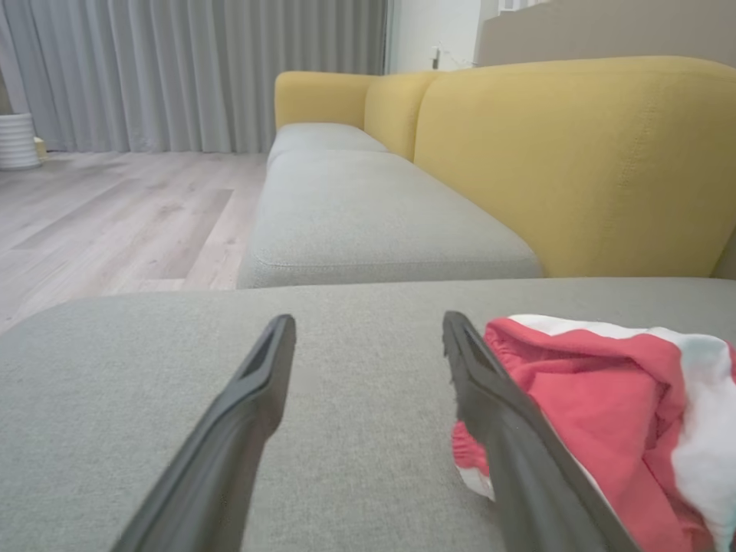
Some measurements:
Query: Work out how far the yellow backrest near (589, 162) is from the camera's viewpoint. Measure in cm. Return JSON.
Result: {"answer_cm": 65.4}
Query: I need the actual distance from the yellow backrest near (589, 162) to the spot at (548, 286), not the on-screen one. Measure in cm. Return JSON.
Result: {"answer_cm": 30.6}
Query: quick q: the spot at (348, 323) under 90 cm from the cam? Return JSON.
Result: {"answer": true}
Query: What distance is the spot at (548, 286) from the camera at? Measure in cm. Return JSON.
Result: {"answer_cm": 49.0}
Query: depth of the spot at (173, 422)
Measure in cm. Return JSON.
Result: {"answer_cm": 25.9}
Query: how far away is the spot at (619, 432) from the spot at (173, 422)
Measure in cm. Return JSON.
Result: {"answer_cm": 28.0}
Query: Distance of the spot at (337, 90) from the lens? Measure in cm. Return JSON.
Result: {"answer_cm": 264.0}
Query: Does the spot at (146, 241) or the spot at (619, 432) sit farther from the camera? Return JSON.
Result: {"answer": "spot at (146, 241)"}
